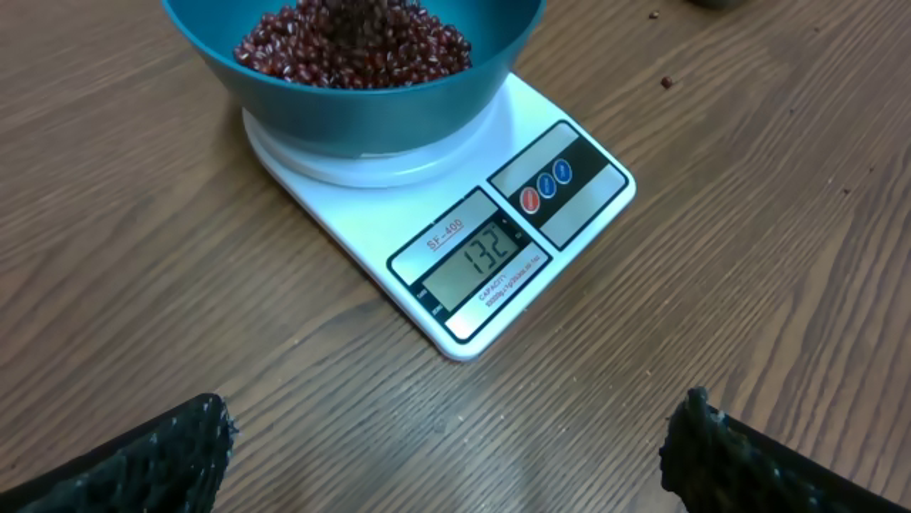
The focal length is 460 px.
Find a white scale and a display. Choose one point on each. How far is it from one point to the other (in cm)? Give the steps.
White scale: at (466, 215), depth ≈ 24.0 cm
Display: at (486, 251), depth ≈ 23.5 cm
Offset across the image ≈ 2.1 cm
Depth offset = 24.0 − 23.5 = 0.5 cm
Total distance = √(offset across the image² + depth offset²) = √(2.1² + 0.5²) = 2.2 cm
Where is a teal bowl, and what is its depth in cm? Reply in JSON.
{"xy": [349, 123], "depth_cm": 18.3}
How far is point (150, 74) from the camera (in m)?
0.293
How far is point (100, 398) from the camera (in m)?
0.207
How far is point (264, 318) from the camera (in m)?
0.229
